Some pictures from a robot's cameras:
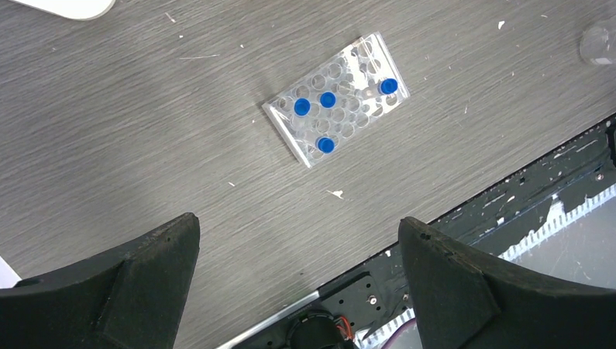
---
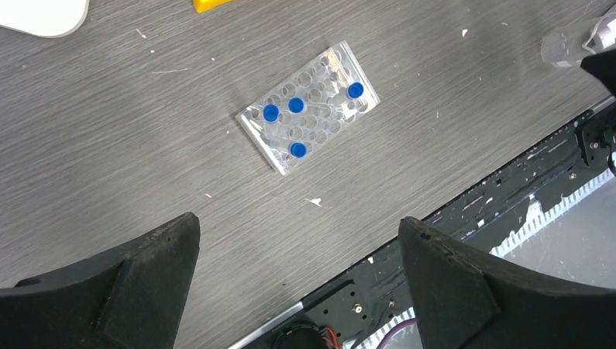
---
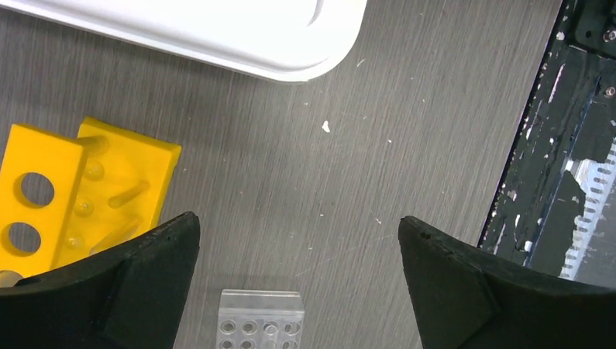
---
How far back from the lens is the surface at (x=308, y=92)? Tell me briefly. Approximately 11.8 inches.
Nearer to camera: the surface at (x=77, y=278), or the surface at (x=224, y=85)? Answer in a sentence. That would be the surface at (x=77, y=278).
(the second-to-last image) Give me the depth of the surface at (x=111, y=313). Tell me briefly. Close to 3.2 inches.
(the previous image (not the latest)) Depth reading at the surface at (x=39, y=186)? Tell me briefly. About 11.9 inches from the camera.
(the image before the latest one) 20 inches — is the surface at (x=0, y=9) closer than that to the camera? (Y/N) Y
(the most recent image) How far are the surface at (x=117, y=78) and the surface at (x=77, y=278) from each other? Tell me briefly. Straight line: 9.7 inches.
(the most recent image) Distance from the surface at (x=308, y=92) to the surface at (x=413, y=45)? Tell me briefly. About 4.2 inches apart.
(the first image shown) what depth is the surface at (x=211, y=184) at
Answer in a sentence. The surface at (x=211, y=184) sits about 13.7 inches away.
